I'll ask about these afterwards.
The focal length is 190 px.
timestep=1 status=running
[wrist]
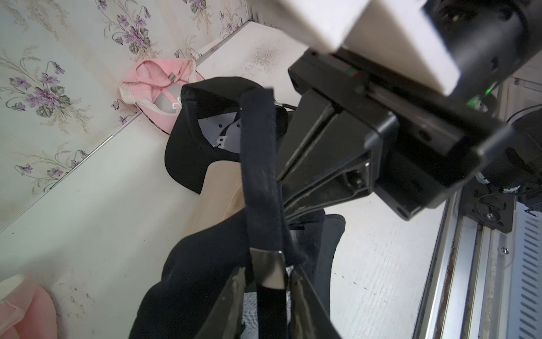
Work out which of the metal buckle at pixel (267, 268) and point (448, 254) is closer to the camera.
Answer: The metal buckle at pixel (267, 268).
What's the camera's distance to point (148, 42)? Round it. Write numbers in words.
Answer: Fifty-one centimetres.
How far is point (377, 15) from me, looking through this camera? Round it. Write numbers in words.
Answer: Five centimetres.
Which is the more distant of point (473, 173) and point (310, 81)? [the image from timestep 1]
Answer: Point (310, 81).
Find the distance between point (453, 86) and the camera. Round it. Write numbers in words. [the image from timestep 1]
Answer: Seven centimetres.
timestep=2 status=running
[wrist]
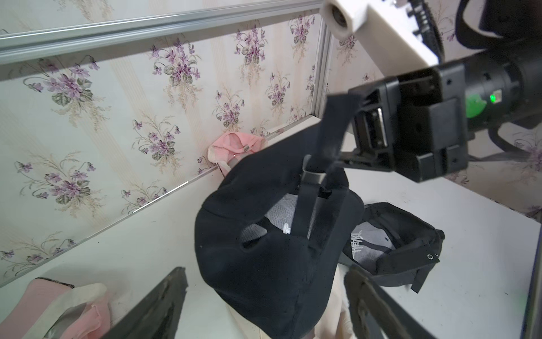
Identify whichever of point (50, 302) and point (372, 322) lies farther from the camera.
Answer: Point (50, 302).
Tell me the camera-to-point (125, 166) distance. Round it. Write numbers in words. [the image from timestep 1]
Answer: Forty-four centimetres.
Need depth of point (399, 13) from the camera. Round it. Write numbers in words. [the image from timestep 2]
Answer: Thirteen centimetres.
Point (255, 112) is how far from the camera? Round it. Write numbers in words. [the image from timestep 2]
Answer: Seventy-two centimetres.
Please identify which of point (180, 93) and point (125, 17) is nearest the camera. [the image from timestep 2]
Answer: Point (125, 17).
